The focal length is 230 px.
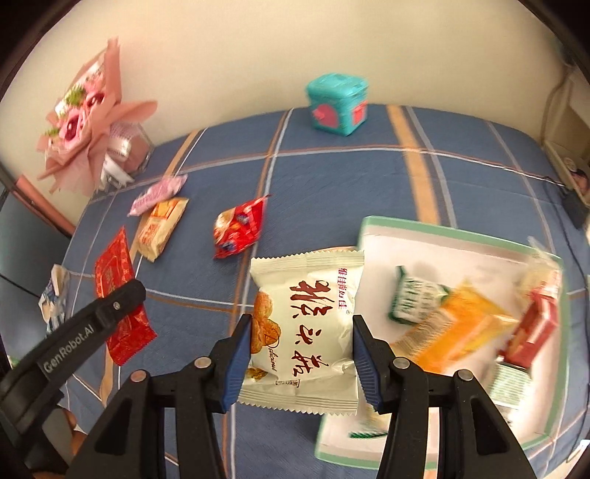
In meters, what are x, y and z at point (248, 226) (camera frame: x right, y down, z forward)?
(-0.052, -0.034, 0.228)

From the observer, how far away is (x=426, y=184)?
0.247 meters

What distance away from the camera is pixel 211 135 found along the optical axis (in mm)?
398

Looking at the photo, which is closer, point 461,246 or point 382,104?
point 461,246

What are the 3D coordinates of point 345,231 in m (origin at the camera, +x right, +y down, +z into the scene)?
(0.050, -0.030, 0.243)

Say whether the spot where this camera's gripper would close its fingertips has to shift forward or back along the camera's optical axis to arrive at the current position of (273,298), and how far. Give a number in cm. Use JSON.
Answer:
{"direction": "back", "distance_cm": 1.9}

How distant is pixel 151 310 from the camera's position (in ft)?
0.822

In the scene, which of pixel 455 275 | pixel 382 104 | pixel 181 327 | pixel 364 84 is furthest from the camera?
pixel 382 104

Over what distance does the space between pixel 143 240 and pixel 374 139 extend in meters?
0.368

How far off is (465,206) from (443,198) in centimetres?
3.4

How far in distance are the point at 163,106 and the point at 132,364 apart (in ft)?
1.821

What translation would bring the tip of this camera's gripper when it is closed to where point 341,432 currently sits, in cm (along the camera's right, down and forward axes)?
(3.7, 12.0, 3.0)

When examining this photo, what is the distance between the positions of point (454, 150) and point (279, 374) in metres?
0.379

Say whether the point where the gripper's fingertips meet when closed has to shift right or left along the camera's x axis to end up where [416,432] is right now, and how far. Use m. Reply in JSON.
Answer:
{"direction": "right", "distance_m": 0.030}

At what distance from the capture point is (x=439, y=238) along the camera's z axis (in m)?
0.206

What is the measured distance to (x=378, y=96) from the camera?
35.4 centimetres

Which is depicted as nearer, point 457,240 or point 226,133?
point 457,240

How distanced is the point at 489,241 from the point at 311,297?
21.6 centimetres

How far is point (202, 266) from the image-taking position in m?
0.261

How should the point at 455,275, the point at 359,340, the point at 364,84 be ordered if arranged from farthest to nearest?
the point at 364,84
the point at 455,275
the point at 359,340

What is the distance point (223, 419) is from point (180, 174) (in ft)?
1.284

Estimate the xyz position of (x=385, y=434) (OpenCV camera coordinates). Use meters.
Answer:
(0.074, 0.148, 0.139)

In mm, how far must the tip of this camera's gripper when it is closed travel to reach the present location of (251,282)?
123

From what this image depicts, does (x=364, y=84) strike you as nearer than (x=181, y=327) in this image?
No

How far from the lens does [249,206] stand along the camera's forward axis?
0.219 m

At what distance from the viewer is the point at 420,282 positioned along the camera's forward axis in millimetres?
179

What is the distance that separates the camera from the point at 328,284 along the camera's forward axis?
11.1 centimetres
